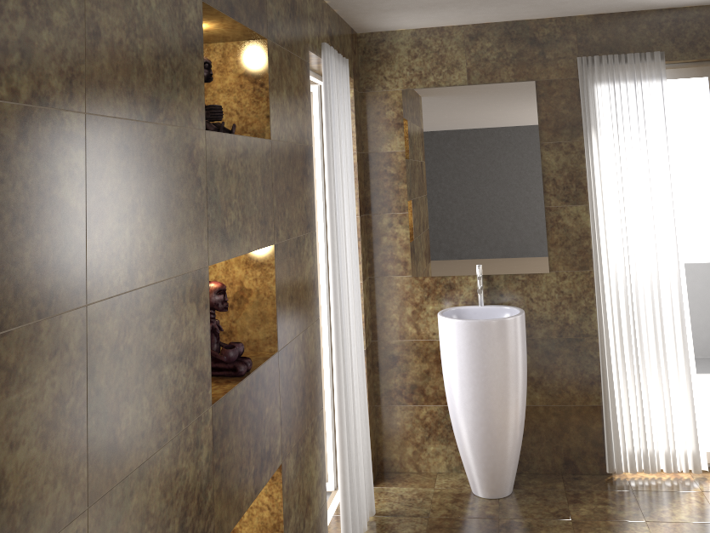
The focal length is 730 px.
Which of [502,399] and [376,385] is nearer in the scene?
[502,399]

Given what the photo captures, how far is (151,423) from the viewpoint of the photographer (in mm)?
1713

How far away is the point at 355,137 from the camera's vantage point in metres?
4.08

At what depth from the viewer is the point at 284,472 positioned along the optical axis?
2.69 metres

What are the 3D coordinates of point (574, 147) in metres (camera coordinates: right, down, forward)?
(1.23, -0.65, 4.05)

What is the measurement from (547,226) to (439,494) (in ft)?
4.93

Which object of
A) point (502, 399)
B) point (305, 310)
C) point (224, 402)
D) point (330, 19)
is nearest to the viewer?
point (224, 402)

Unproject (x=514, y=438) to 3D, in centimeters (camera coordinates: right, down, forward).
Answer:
(80, 84, 397)

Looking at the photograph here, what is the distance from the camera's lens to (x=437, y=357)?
14.3 feet

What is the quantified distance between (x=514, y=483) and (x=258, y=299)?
6.97 ft

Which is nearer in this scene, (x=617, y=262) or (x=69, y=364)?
(x=69, y=364)

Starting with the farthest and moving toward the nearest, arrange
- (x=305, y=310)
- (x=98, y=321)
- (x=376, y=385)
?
1. (x=376, y=385)
2. (x=305, y=310)
3. (x=98, y=321)

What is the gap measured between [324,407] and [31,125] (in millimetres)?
3193

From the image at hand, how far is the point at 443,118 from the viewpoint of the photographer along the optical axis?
164 inches

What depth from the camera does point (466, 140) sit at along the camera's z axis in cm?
415

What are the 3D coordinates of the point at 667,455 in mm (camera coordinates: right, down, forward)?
(1639, 963, 4117)

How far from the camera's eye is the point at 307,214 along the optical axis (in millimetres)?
3011

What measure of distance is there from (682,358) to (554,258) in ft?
2.68

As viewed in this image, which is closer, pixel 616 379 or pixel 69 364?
pixel 69 364

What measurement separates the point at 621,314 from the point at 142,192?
3.17 meters

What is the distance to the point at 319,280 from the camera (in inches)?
164

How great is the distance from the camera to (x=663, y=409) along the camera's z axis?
410 cm

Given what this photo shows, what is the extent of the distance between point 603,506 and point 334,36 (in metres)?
2.65
